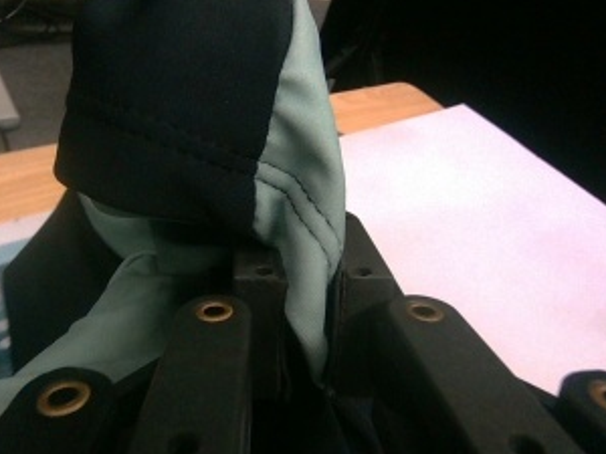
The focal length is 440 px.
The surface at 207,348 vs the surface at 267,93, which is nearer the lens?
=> The surface at 207,348.
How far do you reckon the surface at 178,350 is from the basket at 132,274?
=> Not visible.
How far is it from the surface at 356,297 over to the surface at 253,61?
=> 50mm.
